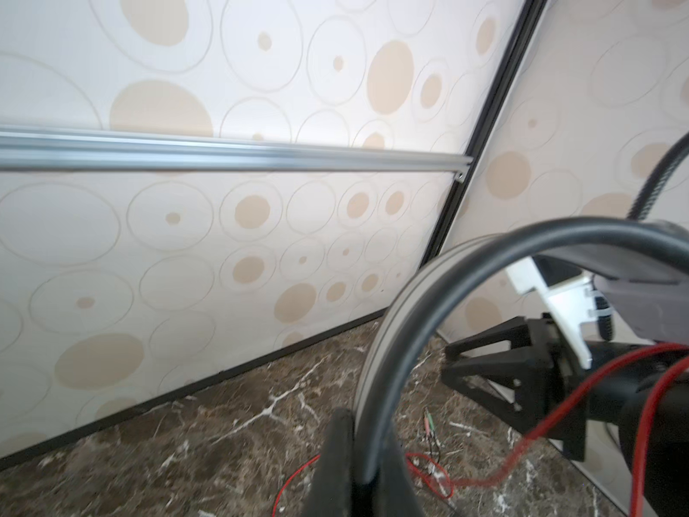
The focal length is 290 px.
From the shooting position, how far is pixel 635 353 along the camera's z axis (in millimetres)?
191

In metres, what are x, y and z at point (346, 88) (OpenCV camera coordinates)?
(0.004, -0.251, 0.458)

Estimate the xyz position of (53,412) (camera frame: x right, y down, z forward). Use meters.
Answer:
(-0.442, 0.218, 0.463)

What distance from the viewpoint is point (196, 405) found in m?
0.539

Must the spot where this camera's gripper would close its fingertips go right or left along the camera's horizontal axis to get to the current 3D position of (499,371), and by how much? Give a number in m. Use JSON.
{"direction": "right", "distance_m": 0.118}

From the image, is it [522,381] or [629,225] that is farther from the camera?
[522,381]

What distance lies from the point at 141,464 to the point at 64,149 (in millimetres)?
424

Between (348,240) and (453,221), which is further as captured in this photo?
(453,221)

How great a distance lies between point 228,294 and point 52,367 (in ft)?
0.802

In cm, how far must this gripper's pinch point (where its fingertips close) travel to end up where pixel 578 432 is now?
19.5

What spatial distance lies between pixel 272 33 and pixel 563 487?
0.876 metres

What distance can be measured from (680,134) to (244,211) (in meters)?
0.725

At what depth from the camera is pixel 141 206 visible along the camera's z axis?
39.0 cm

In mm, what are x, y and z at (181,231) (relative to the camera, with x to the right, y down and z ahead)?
(-238, -37, 437)

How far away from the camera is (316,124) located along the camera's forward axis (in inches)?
18.22

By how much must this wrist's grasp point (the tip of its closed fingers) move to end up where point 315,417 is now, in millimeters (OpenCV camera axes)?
(-58, 236, 469)

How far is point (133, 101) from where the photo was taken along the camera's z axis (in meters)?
0.330

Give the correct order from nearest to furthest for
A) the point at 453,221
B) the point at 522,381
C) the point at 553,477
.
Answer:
the point at 522,381 → the point at 553,477 → the point at 453,221

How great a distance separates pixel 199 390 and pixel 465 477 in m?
0.523

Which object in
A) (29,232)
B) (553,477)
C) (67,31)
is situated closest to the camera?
(67,31)

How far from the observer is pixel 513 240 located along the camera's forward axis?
2.80 inches

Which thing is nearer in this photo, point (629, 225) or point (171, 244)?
point (629, 225)

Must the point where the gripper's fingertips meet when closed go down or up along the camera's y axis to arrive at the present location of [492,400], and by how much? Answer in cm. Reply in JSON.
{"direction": "down", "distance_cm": 5.9}

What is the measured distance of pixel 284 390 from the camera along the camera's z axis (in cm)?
59.4

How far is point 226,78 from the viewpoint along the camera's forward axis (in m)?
0.364

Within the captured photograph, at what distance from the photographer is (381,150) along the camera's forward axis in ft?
1.795
